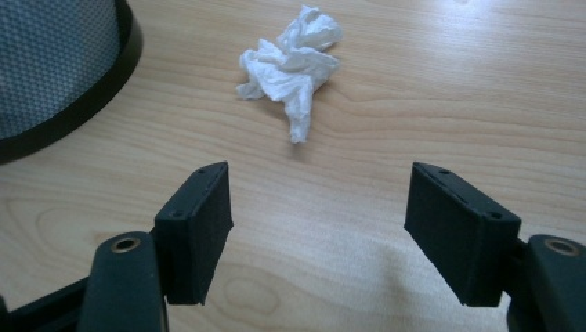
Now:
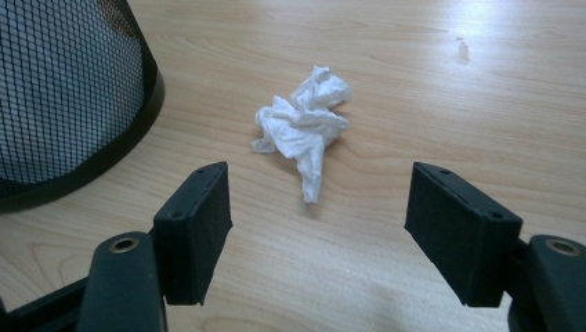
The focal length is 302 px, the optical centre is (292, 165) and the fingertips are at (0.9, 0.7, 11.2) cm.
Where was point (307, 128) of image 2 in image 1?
[296, 72]
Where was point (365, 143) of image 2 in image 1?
[357, 86]
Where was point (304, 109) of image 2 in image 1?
[290, 48]
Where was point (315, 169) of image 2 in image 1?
[303, 109]
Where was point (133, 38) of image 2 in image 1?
out of view
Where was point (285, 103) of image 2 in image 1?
[272, 46]
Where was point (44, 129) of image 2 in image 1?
[9, 79]
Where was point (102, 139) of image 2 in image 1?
[76, 91]
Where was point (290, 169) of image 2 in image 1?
[278, 114]
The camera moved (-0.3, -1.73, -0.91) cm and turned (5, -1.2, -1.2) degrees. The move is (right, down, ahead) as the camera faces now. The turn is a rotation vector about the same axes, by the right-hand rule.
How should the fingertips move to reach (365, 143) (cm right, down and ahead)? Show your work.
Same point in image 1: (357, 86)
Lens distortion: small
With the camera's turn undone = (357, 86) rotated by (-5, 1.2, 1.2) degrees = (364, 115)
Parallax in y = 115 - 143 = -28 px
Pixels from centre = 115 - 165 = -50 px
Depth = (focal length * move down - pixels from centre * move ahead) / parallax = (302 * (-1.73) - (-50) * (-0.91)) / (-28) = (-522.46 - 45.5) / (-28) = -567.96 / (-28) = 20.3 cm
Right of the camera = (x - centre x) * depth / focal length = (365 - 292) * 20.3 / 302 = 4.9 cm
Down from the camera = (y - centre y) * depth / focal length = (143 - 165) * 20.3 / 302 = -1.5 cm
From the fingertips = (right, down, depth) - fingertips = (4.9, -1.5, 20.3) - (0.9, 0.7, 11.2) = (4.0, -2.2, 9.1) cm
Would closing now pinch that exact spot? no
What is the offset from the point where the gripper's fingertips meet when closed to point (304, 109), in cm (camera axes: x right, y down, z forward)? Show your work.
Same point in image 1: (290, 48)
Lens distortion: small
With the camera's turn undone = (290, 48) rotated by (-5, 1.2, 1.2) degrees = (298, 77)
Parallax in y = 77 - 109 = -32 px
Pixels from centre = 77 - 165 = -88 px
Depth = (focal length * move down - pixels from centre * move ahead) / parallax = (302 * (-1.73) - (-88) * (-0.91)) / (-32) = (-522.46 - 80.08) / (-32) = -602.54 / (-32) = 18.8 cm
Right of the camera = (x - centre x) * depth / focal length = (304 - 292) * 18.8 / 302 = 0.7 cm
Down from the camera = (y - centre y) * depth / focal length = (109 - 165) * 18.8 / 302 = -3.5 cm
From the fingertips = (right, down, depth) - fingertips = (0.7, -3.5, 18.8) - (0.9, 0.7, 11.2) = (-0.2, -4.2, 7.6) cm
Would closing now pinch that exact spot? no
